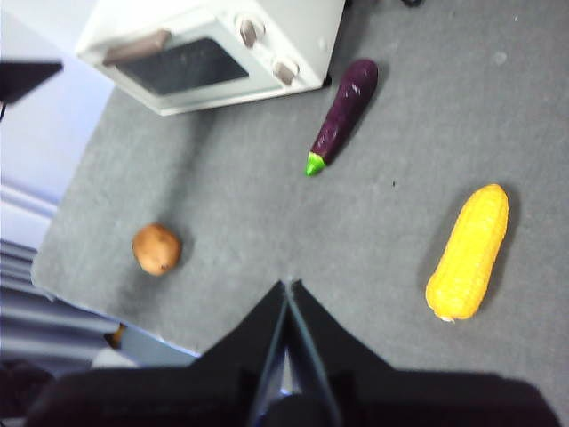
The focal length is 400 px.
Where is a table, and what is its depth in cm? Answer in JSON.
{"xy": [232, 231], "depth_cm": 58.3}
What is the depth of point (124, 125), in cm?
87.3
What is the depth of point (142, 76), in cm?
65.2
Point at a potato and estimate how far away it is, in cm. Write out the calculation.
Position in the image: (157, 248)
Edges: (138, 230), (174, 267)
Apparent span = sqrt((174 - 138)^2 + (267 - 230)^2) = 52 px
Physical span ≈ 8.2 cm
Distance from the camera = focal length * physical span / apparent span = 400 * 8.2 / 52 = 63.1 cm
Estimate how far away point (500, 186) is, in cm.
40.1
